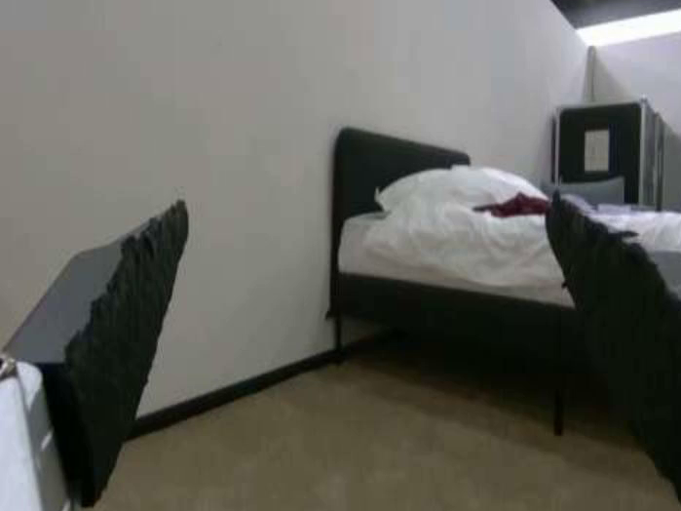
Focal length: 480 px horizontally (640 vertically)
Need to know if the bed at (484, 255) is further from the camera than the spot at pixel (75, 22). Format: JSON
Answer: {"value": true}
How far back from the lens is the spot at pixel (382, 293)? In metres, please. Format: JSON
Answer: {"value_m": 2.05}
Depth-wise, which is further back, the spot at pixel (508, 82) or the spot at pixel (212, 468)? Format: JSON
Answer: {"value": "spot at pixel (508, 82)"}
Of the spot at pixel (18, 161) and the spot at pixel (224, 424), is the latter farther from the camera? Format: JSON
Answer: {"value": true}
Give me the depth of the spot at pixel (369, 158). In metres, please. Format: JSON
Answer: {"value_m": 2.31}
